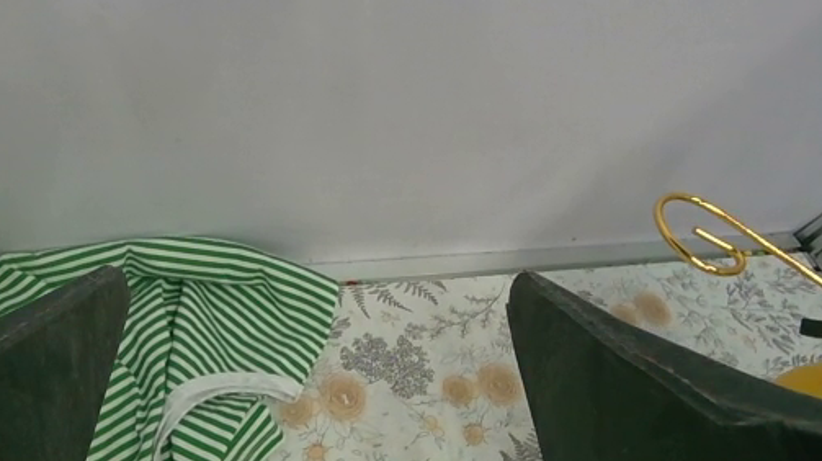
How far in front of the end effector tip, along its axis, is the striped cloth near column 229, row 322? No need to be exact.
191 millimetres.
From the jaws, how far left or right is the striped cloth? No need to be exact.
79 millimetres left.
